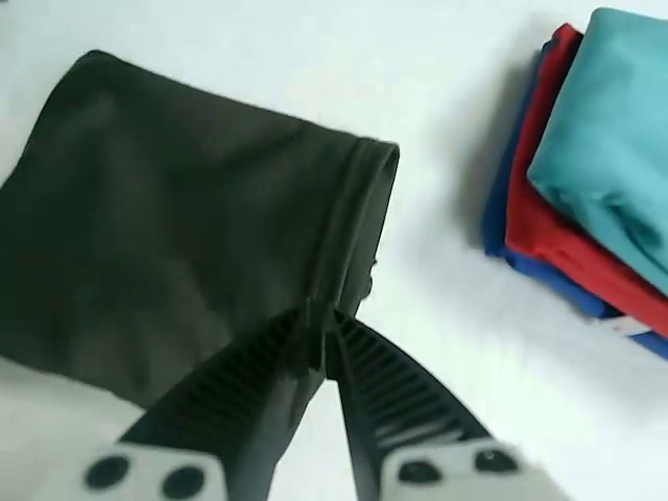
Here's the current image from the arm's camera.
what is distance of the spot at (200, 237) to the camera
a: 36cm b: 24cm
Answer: b: 24cm
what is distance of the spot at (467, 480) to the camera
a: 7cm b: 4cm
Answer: a: 7cm
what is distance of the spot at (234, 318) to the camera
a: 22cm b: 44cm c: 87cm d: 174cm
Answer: a: 22cm
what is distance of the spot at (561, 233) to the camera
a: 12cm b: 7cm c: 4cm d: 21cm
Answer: d: 21cm
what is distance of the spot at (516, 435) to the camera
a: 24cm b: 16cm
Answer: a: 24cm
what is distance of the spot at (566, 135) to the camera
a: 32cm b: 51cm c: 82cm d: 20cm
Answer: d: 20cm
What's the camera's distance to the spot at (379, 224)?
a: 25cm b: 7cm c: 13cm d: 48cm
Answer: a: 25cm
